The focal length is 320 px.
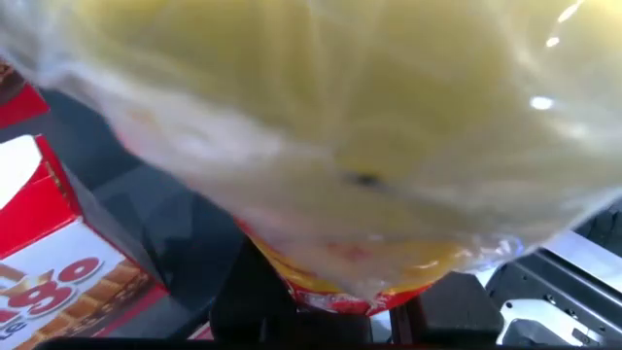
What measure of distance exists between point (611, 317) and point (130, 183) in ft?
1.921

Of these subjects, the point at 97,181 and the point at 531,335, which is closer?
the point at 97,181

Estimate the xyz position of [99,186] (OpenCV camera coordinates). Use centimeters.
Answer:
(-16.5, 0.5, 24.8)

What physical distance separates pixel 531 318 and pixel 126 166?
0.528 metres

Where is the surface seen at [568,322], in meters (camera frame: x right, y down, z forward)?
(0.346, 0.190, 0.420)

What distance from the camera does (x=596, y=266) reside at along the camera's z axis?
0.429 metres

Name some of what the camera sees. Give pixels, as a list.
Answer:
- wafer box (49, 282)

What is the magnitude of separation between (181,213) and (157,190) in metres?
0.030

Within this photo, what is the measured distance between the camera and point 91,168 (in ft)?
0.835

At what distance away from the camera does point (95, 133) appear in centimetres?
27.6

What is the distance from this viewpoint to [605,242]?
45.0 centimetres

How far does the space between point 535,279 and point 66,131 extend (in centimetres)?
60.1

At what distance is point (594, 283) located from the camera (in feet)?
1.393

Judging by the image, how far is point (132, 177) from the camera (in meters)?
0.257

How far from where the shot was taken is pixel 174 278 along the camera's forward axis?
0.726 feet

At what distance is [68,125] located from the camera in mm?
278
